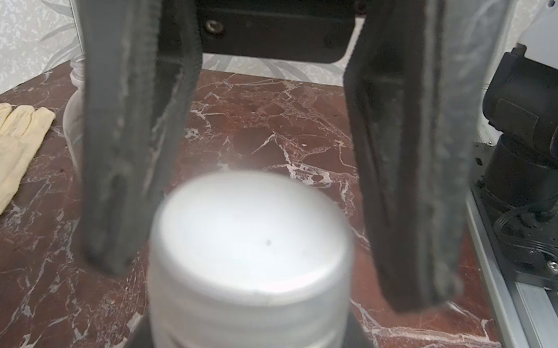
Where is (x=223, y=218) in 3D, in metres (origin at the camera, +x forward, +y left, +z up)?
(0.066, 0.011, -0.007)

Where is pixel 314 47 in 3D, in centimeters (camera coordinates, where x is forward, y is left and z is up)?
(11.2, -1.2, 4.0)

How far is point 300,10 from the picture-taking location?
3.94 inches

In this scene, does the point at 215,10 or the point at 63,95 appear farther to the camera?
the point at 63,95

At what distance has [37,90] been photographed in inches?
21.73

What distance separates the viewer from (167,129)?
7.8 centimetres

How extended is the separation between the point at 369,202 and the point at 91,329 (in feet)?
0.896

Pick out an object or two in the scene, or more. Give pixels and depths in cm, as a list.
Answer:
- cap (250,237): 6.3 cm

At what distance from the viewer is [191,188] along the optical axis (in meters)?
0.071

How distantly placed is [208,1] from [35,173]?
0.408 meters

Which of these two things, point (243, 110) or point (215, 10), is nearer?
point (215, 10)

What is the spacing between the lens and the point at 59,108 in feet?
1.688

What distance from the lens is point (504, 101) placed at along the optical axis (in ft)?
1.064

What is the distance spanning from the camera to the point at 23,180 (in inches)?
15.11

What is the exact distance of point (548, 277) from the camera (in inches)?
12.77

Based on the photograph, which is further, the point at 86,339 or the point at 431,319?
the point at 431,319

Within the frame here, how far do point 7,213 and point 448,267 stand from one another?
0.427 meters

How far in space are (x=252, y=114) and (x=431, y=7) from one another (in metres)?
0.484
